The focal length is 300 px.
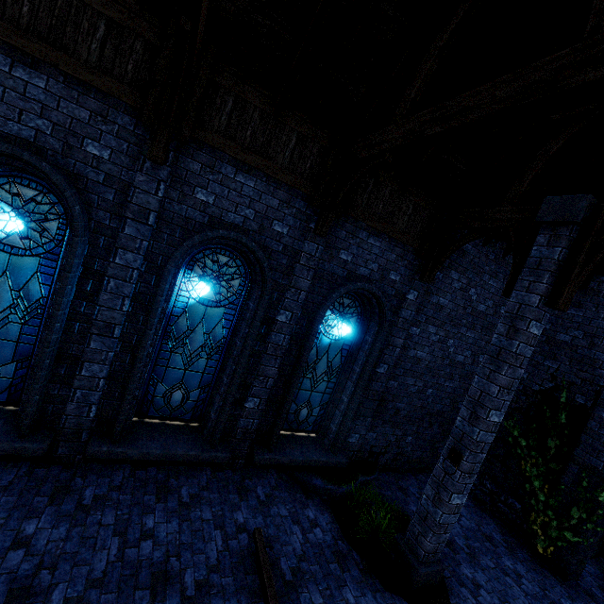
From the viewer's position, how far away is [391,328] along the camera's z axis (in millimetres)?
7375

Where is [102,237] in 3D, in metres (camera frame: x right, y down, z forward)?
(-3.08, -1.00, 4.66)

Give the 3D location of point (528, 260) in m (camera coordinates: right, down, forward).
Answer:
(3.79, -0.69, 5.04)

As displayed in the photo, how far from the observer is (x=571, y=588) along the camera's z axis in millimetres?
6711

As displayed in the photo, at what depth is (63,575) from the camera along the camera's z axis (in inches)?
147

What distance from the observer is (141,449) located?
209 inches

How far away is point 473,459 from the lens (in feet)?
16.6

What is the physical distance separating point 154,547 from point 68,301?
3852 mm

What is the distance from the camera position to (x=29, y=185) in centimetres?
449

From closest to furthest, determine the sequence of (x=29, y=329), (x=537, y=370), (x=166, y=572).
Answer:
(x=166, y=572)
(x=29, y=329)
(x=537, y=370)

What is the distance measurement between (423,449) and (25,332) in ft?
32.4

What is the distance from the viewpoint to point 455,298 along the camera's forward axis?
7992mm

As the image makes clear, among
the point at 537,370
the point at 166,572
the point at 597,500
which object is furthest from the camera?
the point at 537,370

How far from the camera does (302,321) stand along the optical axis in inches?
251

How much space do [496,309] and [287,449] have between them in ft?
23.0

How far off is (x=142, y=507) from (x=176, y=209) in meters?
4.91

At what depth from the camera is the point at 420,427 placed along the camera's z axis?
28.5 feet

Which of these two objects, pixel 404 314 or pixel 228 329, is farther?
pixel 404 314

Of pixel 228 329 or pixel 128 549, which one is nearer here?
pixel 128 549

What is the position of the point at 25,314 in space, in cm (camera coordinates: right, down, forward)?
(-442, 20, 484)

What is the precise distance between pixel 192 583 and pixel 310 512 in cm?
262

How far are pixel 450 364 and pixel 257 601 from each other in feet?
22.7

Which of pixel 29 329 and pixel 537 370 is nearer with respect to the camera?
pixel 29 329
